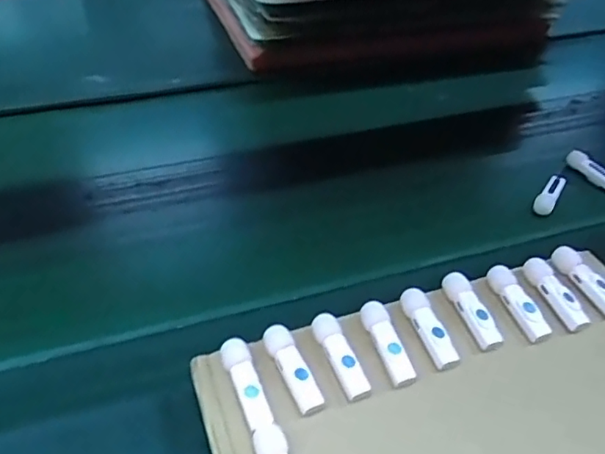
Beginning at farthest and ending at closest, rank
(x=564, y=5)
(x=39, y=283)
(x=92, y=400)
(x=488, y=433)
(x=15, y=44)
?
1. (x=15, y=44)
2. (x=564, y=5)
3. (x=39, y=283)
4. (x=92, y=400)
5. (x=488, y=433)

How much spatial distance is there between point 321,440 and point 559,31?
78.5cm

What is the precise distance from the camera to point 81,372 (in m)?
0.44

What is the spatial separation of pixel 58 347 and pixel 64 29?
163.3 centimetres

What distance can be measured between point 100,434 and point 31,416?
5.4cm

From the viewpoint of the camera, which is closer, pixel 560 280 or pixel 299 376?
pixel 299 376

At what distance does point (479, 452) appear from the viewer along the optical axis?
365 millimetres

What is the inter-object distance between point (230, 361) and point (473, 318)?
178 mm

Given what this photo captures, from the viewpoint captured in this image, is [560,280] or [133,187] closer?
[560,280]

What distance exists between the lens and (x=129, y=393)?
16.79 inches

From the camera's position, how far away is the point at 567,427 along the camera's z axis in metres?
0.38

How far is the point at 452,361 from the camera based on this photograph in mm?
398

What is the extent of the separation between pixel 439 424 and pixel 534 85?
0.59m

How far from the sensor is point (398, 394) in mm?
384

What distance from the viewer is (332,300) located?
20.29 inches

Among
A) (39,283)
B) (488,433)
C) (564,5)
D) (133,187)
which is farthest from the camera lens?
(564,5)

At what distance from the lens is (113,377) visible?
0.44 m

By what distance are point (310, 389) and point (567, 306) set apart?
0.682 ft

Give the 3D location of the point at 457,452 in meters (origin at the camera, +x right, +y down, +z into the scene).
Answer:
(0.097, 0.142, 0.363)

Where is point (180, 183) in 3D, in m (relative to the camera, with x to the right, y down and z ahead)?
(-0.134, -0.048, 0.633)

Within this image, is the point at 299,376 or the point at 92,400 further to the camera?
the point at 92,400

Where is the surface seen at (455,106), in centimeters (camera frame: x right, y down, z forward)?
(21.2, -16.7, 79.7)

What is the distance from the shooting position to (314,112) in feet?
2.73
